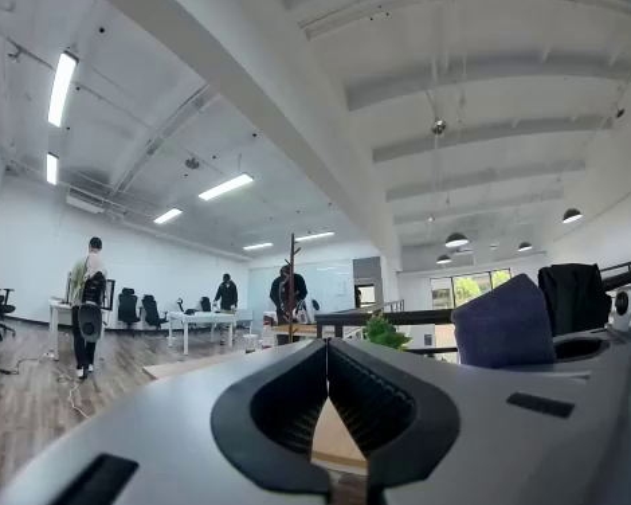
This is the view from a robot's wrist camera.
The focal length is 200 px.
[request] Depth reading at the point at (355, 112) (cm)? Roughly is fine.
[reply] 247 cm
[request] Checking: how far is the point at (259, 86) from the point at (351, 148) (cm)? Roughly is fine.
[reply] 185 cm
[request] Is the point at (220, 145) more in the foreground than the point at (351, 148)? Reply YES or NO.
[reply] NO
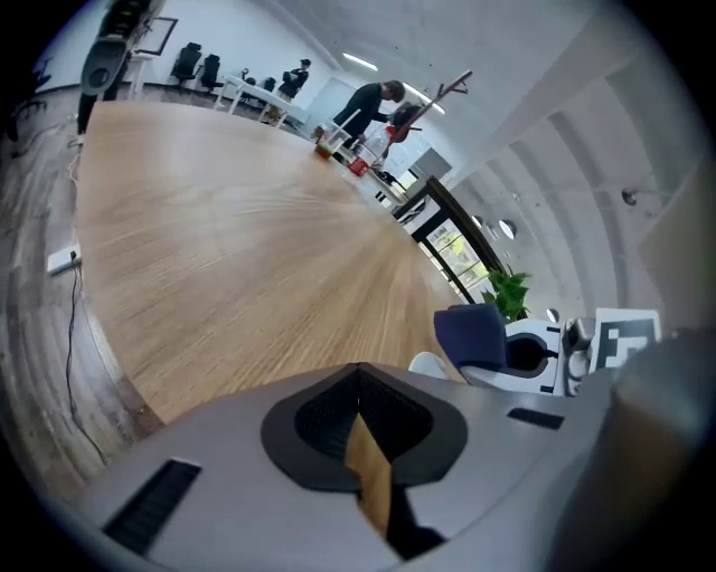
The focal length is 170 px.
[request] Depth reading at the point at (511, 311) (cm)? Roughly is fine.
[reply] 45 cm
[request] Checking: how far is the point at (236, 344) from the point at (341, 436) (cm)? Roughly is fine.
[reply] 8 cm
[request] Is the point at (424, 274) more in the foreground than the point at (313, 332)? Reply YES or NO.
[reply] NO
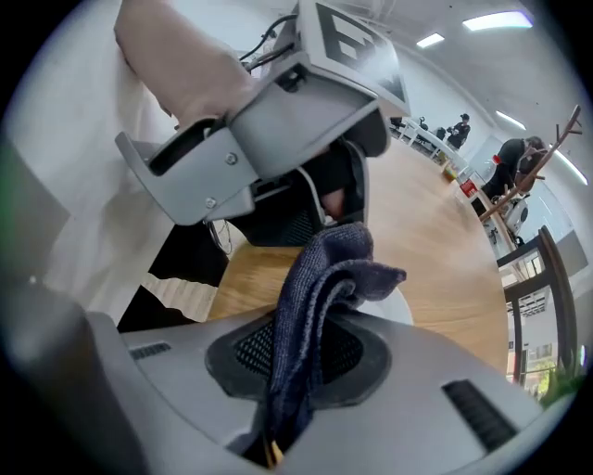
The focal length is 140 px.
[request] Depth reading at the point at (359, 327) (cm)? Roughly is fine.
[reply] 5 cm
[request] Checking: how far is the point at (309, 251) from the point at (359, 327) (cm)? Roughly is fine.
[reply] 4 cm
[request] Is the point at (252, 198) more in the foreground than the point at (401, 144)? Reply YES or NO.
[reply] YES
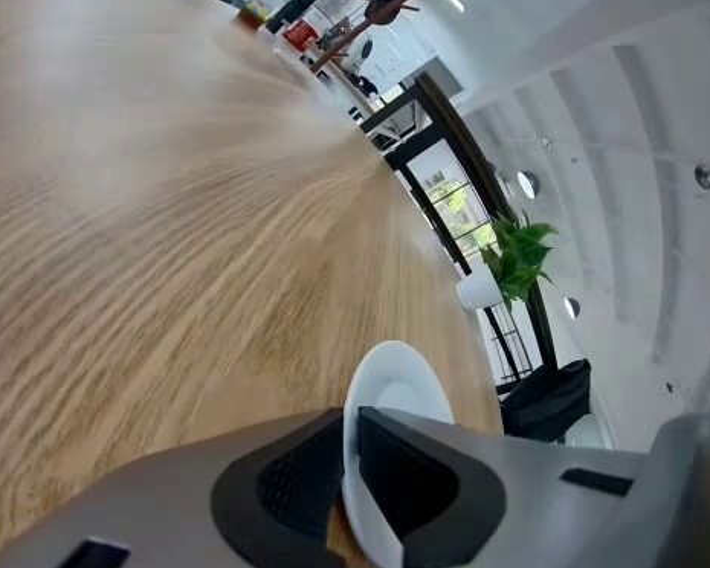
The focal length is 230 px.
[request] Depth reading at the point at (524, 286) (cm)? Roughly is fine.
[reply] 47 cm
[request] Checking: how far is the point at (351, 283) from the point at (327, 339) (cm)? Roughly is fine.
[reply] 6 cm
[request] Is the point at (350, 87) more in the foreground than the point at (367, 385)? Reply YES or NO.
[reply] NO
